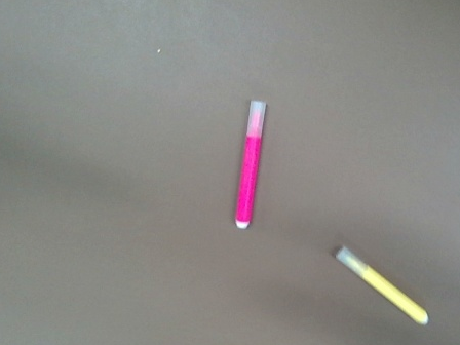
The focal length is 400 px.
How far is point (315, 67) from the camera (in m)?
0.40
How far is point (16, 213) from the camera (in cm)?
44.0
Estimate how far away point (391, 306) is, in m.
0.46
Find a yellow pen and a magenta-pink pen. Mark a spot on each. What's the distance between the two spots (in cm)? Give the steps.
Yellow pen: at (345, 257), depth ≈ 44.6 cm
Magenta-pink pen: at (256, 111), depth ≈ 40.5 cm
Gap across the image ≈ 18.0 cm
Depth gap = 44.6 − 40.5 = 4.1 cm
Total distance = √(gap across the image² + depth gap²) = √(18.0² + 4.1²) = 18.5 cm
